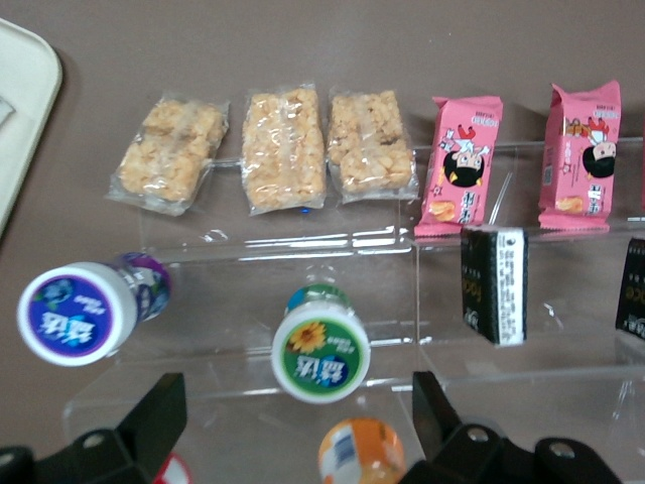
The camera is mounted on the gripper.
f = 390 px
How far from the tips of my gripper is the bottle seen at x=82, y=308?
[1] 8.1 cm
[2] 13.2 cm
[2]
